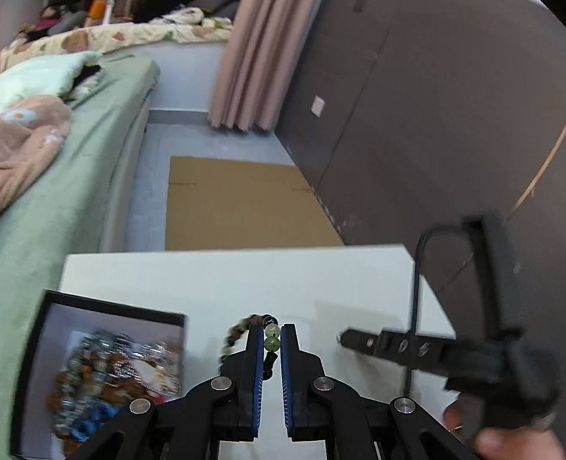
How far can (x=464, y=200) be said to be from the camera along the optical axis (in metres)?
0.565

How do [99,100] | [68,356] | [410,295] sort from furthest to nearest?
[99,100] → [410,295] → [68,356]

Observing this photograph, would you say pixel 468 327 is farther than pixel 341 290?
Yes

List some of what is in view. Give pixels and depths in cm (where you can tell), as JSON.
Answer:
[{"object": "cardboard sheet", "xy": [242, 201], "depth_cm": 103.8}, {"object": "dark wall panel", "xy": [439, 115], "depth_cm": 61.8}, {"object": "black jewelry box", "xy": [67, 377], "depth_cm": 10.5}, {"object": "bead bracelet", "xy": [271, 336]}, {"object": "white table", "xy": [225, 282], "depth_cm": 23.4}]

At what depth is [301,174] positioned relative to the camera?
1347mm

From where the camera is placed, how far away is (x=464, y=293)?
550 mm

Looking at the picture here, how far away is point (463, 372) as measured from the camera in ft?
0.290

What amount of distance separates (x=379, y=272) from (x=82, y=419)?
1.074 feet

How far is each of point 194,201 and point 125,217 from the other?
0.334 metres

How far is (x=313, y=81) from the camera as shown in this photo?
1.215 m

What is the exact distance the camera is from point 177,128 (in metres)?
1.386

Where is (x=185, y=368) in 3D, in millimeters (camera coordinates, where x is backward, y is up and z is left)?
(-165, -101, 72)

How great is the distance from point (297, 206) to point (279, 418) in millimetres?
1001

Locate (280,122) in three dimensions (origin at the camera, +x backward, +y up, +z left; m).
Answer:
(-1.568, 0.682, 0.007)

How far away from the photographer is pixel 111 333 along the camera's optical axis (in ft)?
0.463

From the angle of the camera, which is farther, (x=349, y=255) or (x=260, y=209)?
(x=260, y=209)

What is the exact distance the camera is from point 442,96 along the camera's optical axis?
596mm

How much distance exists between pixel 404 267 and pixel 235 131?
1452 mm
